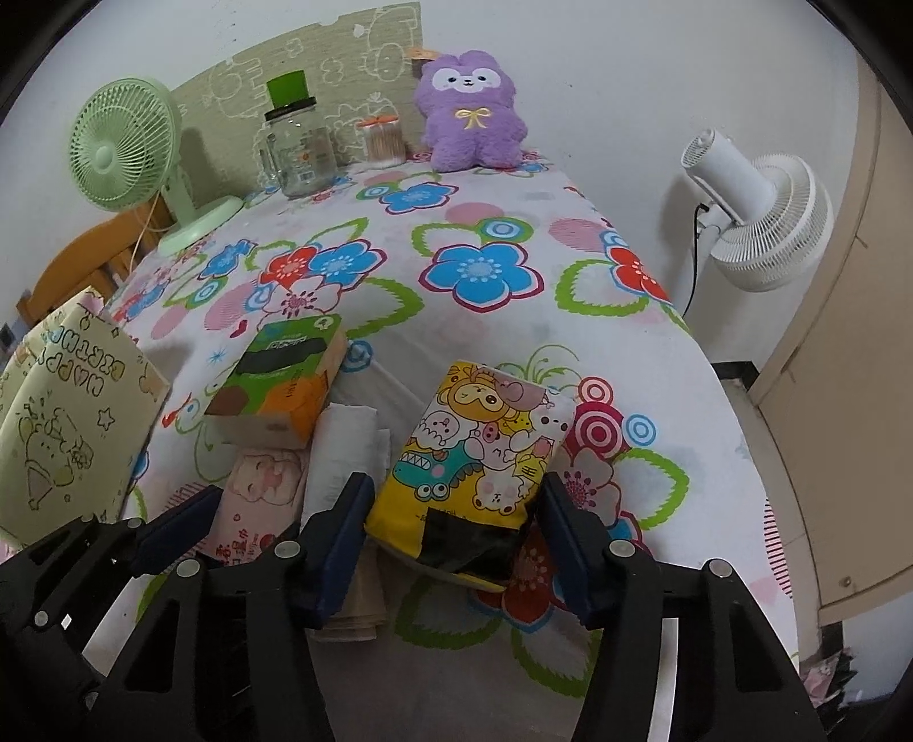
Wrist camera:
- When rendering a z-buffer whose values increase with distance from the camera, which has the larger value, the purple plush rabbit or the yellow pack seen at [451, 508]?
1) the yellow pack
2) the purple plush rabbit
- 2
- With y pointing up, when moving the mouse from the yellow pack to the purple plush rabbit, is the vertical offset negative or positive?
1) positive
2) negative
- 1
